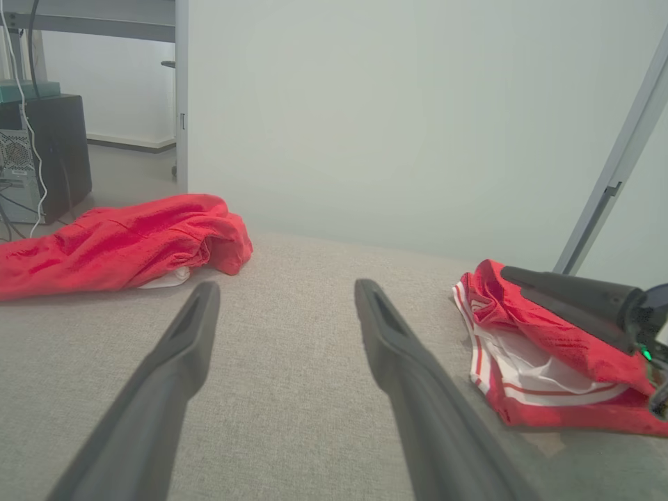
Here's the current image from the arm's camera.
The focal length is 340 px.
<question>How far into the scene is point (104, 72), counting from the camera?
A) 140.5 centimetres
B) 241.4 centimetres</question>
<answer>B</answer>
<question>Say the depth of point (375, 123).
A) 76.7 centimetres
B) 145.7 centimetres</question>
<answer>A</answer>
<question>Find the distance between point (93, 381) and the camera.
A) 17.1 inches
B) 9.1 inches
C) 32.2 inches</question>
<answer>B</answer>
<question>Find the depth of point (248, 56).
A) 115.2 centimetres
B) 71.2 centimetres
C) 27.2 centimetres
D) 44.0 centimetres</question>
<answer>B</answer>
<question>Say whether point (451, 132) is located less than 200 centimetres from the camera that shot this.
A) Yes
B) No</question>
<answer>A</answer>
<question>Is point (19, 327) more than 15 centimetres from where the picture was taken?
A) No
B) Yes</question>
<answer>B</answer>
